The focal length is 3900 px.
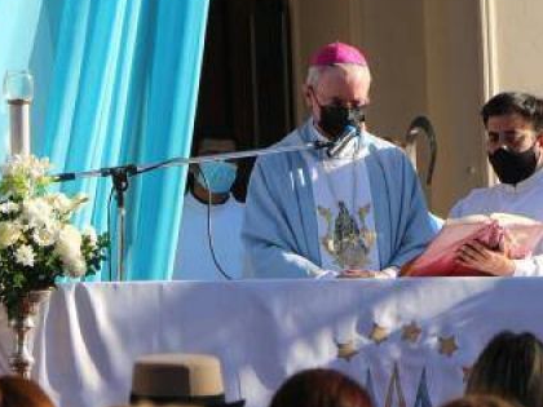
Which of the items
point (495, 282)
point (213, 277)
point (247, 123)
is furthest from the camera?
point (247, 123)

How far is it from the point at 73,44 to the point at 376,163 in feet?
3.89

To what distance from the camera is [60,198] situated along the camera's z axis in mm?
11611

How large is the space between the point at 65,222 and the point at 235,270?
6.95 m

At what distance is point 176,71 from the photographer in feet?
43.2

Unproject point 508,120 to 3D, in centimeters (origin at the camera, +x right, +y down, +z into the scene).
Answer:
(82, -28, 1340)

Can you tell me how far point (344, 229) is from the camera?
1330 cm

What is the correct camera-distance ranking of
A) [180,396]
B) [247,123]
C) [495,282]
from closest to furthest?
[180,396] < [495,282] < [247,123]

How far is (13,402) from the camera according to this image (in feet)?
19.3

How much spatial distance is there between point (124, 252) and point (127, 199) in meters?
0.33

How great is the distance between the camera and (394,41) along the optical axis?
22247 millimetres

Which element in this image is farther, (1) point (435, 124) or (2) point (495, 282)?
(1) point (435, 124)

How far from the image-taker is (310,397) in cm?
638

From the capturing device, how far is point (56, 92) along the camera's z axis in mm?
13031

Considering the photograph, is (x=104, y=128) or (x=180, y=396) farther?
(x=104, y=128)

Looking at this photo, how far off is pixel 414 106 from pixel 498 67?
1914mm

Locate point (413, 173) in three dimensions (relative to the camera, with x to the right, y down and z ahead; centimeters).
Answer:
(49, -10, 1339)

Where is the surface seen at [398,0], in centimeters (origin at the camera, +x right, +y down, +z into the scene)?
(73, -116, 2231)

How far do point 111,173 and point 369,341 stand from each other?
989 millimetres

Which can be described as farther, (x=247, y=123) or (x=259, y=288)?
(x=247, y=123)

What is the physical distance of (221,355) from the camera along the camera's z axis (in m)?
11.5

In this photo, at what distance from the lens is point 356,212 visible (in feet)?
43.8

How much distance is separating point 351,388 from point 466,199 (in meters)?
7.79
